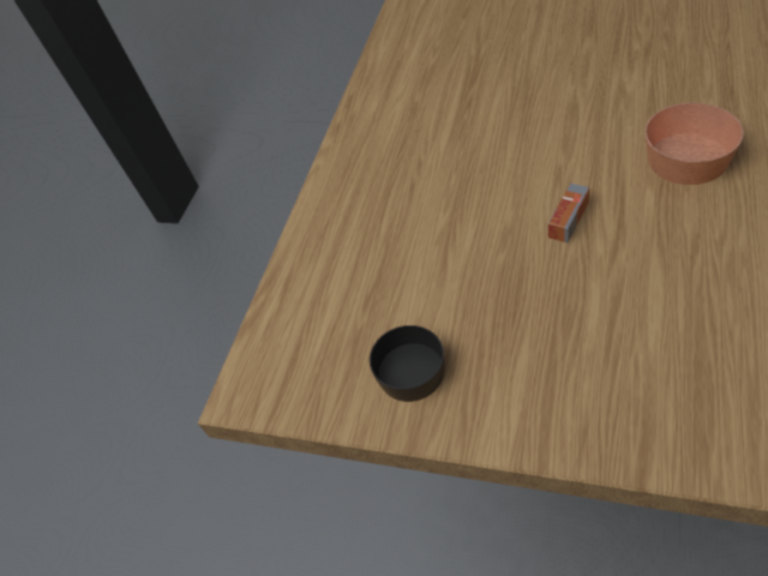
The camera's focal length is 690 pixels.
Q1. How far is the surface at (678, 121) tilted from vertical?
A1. 10 deg

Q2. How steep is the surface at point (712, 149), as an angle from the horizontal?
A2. 0 deg

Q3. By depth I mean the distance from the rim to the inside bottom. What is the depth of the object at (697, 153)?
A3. 1.3 inches

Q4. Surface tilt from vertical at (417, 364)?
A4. 90 deg

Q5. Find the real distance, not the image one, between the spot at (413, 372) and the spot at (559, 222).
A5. 7.5 inches

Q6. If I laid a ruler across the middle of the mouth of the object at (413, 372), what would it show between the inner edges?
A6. 2.3 inches

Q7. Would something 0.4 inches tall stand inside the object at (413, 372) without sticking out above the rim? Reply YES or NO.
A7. YES

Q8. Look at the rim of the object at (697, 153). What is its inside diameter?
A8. 3.2 inches

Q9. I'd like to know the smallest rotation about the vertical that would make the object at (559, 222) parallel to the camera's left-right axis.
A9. 60 deg

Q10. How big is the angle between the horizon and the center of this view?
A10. 50 deg

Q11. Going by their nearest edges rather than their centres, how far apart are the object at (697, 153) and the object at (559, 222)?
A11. 2.6 inches

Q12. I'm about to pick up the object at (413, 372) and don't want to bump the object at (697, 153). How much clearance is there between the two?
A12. 10.7 inches

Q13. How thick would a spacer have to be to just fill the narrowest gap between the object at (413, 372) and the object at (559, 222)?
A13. 6.0 inches

